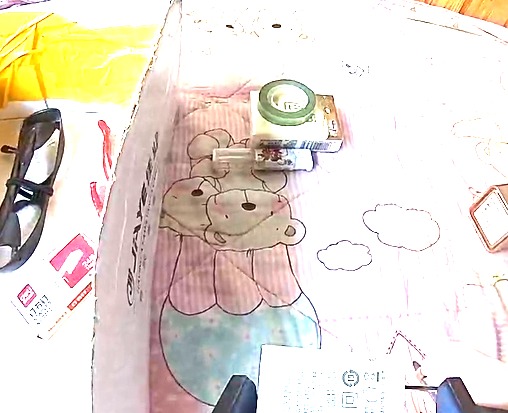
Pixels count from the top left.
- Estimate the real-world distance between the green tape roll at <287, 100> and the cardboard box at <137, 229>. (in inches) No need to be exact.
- 7 in
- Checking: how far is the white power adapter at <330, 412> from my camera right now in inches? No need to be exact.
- 4 in
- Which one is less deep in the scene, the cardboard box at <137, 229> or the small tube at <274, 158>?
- The cardboard box
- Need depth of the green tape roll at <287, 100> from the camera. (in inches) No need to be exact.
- 13 in
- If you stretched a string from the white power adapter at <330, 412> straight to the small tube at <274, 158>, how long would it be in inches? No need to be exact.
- 10 in
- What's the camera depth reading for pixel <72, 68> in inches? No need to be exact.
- 12 in
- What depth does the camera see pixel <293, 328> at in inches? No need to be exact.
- 10 in
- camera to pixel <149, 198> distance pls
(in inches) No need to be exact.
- 9 in
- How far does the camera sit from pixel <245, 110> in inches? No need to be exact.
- 14 in
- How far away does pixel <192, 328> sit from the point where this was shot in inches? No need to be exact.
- 10 in
